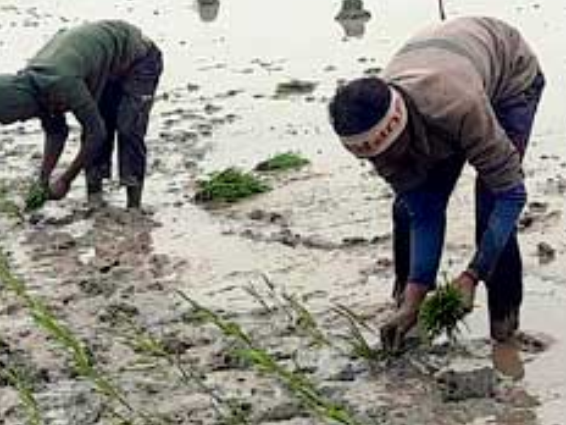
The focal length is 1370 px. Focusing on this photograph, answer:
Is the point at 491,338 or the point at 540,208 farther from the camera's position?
the point at 540,208

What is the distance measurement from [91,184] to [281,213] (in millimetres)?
1259

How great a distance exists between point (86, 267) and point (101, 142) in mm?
917

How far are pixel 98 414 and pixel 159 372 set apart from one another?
0.45 m

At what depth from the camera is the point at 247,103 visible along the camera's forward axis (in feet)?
36.2

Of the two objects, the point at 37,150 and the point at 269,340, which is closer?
the point at 269,340

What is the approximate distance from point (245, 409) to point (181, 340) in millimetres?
831

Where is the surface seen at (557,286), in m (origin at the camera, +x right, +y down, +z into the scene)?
(1.13, 0.31, 5.66)

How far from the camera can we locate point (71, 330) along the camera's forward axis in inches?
225

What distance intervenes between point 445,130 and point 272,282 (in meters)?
2.00

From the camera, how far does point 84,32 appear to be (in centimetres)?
724

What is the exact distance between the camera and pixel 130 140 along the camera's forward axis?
7676 millimetres

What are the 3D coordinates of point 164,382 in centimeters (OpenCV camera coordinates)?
(-43, 62, 503)

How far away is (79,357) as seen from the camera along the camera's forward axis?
4993 millimetres

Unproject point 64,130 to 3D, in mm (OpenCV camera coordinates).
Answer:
(-1190, -445, 7483)

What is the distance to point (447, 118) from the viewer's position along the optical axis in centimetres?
432

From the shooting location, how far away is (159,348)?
5267mm

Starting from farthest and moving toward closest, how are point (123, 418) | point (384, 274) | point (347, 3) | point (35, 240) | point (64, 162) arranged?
point (347, 3), point (64, 162), point (35, 240), point (384, 274), point (123, 418)

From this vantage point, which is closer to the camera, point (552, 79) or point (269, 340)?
point (269, 340)

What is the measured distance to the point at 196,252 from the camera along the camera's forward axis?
22.4 ft

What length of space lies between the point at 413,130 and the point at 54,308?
2.36 m

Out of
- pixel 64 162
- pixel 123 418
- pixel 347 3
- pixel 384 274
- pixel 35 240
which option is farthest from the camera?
pixel 347 3

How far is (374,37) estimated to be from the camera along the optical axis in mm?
14098
